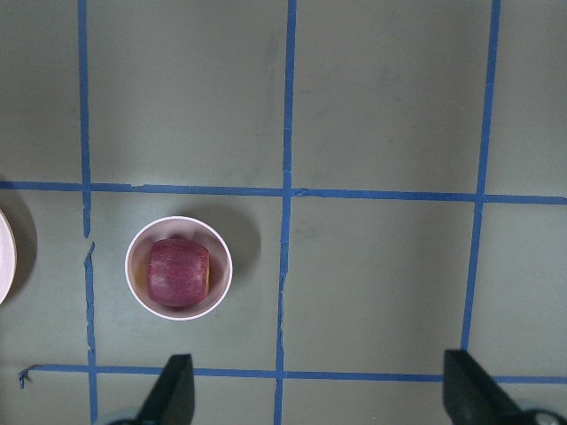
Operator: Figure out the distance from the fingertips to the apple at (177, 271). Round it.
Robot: 32 centimetres
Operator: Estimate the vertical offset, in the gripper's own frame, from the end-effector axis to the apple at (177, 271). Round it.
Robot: down: 4 centimetres
